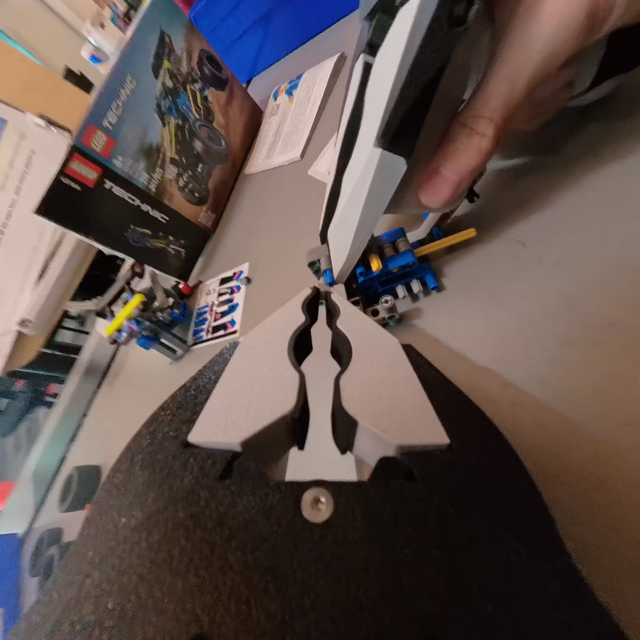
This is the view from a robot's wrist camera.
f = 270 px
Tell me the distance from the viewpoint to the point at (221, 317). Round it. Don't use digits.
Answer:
Twenty-seven centimetres.
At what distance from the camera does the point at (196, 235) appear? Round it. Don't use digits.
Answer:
Thirty-two centimetres.
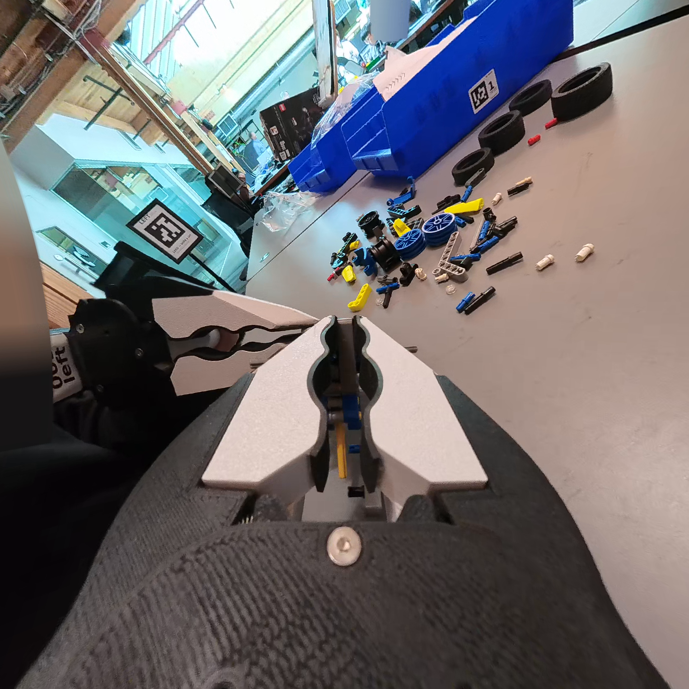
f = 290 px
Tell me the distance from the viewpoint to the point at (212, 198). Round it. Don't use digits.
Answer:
Two hundred ninety-seven centimetres.
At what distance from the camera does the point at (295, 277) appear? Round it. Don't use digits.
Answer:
Forty-eight centimetres.
